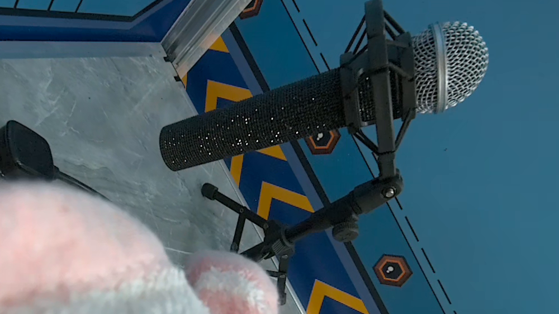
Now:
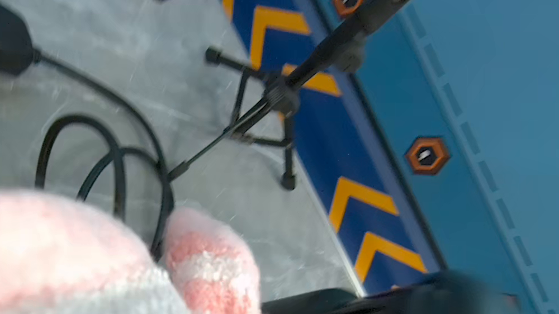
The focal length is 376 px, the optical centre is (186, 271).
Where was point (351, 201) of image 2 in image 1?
[326, 300]
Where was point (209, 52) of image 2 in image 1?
[205, 186]
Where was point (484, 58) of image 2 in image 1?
[435, 202]
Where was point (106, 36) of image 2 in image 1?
[120, 189]
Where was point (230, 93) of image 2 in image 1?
[227, 225]
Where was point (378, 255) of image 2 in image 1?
out of view
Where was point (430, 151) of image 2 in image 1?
[394, 267]
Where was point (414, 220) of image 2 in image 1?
out of view
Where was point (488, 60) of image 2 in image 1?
[438, 203]
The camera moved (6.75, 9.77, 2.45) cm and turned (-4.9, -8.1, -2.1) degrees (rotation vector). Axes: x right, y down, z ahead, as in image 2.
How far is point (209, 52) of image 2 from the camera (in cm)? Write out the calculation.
Same point in image 1: (205, 186)
Lens distortion: small, but non-square pixels can throw off triangulation
Depth ≈ 42.6 cm
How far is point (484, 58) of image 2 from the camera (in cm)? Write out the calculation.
Same point in image 1: (435, 202)
Lens distortion: small, but non-square pixels can throw off triangulation
Depth ≈ 38.0 cm
